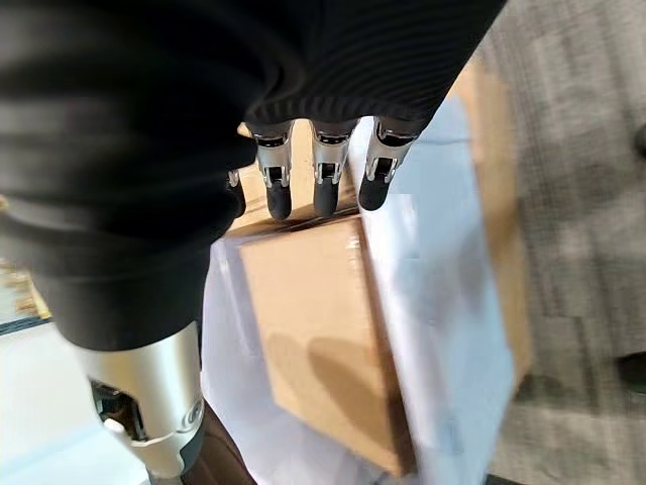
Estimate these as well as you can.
(1) Work out how far the point at 550,449 is from the camera's viewpoint. I need it in inches. Roughly is fine. Say it as you would aloud.
Solution: Twenty-five inches
(2) Say whether the point at 156,355 is located less than 1 inch from the camera that shot this. (yes/no)
Solution: No
(3) What depth does the camera see the point at 197,383 at in inches? Roughly is fine. Say it as you would aloud.
Solution: Three inches
(4) Distance of the point at 531,342 from camera < 10 inches? (yes/no)
Solution: No
(5) From the camera's point of view, is the point at 270,89 more than 2 inches away? (yes/no)
Solution: Yes
(6) Which object lies further away from the lens, the point at 119,18 or the point at 430,51?
Solution: The point at 430,51
(7) Could you tell me how far apart the point at 531,342 and the point at 430,51 really are in inches? Roughly is fine. Say it as you would aloud.
Solution: Twenty-eight inches
